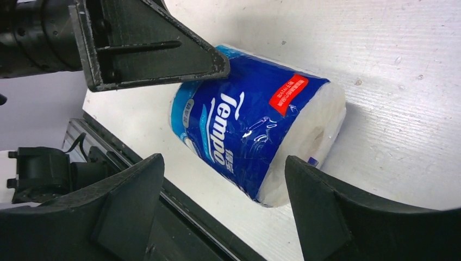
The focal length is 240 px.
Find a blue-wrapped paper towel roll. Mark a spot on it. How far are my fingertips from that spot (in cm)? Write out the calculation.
Where the fingertips would meet: at (224, 159), depth ≈ 14.9 cm
Blue-wrapped paper towel roll: at (263, 115), depth ≈ 14.8 cm
Ahead = object depth − fingertip depth = 14.8 − 14.9 = -0.1 cm
Right of the fingertips ≈ 2.5 cm
Down from the fingertips ≈ -2.7 cm
Straight-line distance = √(ahead² + right² + down²) = √((-0.1)² + 2.5² + (-2.7)²) = 3.7 cm
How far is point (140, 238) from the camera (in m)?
0.108
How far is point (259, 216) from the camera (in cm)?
25.3
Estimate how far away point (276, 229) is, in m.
0.238
